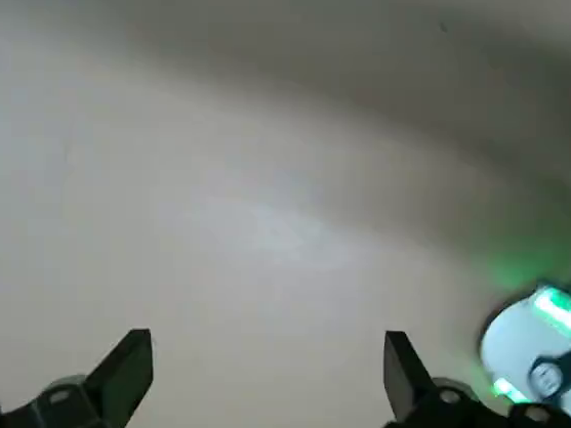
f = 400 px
Operator: How much distance separates the camera from the point at column 480, row 288?
A: 0.596 m B: 1.096 m
Robot: A
Operator: Range to the point at column 262, row 128?
A: 0.305 m B: 1.213 m C: 0.766 m D: 0.484 m
Robot: D
Operator: Is it the point at column 146, row 57 or the point at column 139, row 297 that's farther from the camera?
A: the point at column 139, row 297 B: the point at column 146, row 57
Robot: A
